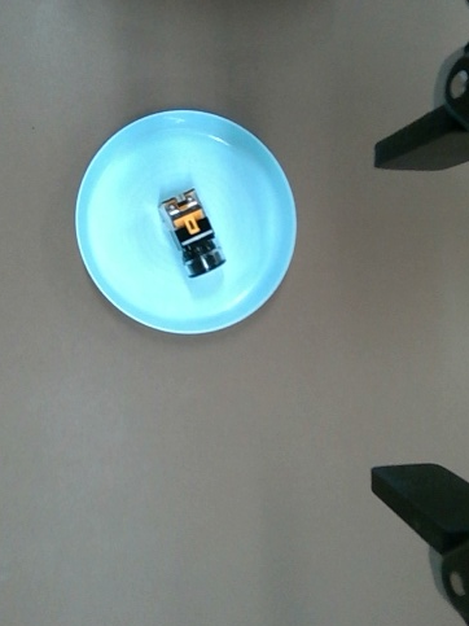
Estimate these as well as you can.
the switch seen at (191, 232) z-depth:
15.7 in
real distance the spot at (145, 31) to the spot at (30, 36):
3.8 in
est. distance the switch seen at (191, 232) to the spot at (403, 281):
8.6 in
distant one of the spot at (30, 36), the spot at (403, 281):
the spot at (403, 281)
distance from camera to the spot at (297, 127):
17.8 in
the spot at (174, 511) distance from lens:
17.5 in
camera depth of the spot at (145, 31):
16.3 in
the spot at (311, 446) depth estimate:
18.6 in
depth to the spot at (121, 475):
17.0 in
